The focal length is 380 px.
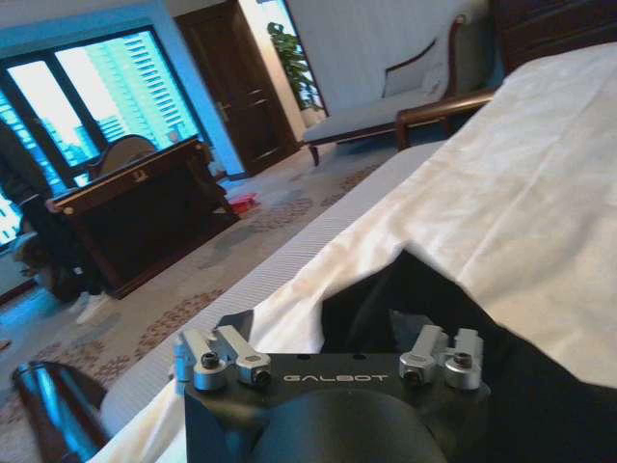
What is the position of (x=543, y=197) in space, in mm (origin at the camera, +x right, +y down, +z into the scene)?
(315, -49, 496)

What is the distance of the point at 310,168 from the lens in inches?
158.21

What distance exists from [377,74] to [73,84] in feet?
10.83

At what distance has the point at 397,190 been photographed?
29.76 inches

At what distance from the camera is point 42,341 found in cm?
257.7

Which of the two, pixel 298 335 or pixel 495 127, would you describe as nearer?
pixel 298 335

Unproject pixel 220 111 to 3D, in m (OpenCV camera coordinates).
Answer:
(-1.010, -1.477, 4.517)

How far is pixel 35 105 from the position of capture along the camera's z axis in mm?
3953

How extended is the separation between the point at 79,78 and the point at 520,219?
492.7 centimetres

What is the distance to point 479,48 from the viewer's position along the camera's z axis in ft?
8.92

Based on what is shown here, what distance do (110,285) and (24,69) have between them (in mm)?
2816

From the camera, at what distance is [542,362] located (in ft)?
0.94

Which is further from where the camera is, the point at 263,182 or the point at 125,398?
the point at 263,182

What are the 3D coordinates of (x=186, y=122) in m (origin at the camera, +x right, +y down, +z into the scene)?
(-1.540, -1.458, 4.914)

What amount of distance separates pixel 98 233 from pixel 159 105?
258.7 centimetres

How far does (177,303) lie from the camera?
228.9 centimetres

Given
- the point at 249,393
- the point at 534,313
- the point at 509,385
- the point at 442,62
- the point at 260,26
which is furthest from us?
the point at 260,26

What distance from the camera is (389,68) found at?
365.3 centimetres

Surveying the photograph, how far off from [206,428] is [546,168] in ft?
2.02

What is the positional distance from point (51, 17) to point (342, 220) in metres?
4.25

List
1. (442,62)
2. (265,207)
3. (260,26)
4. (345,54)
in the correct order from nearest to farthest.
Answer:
(442,62)
(265,207)
(345,54)
(260,26)

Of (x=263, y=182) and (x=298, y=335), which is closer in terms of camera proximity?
(x=298, y=335)

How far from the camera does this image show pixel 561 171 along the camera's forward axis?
0.54 metres
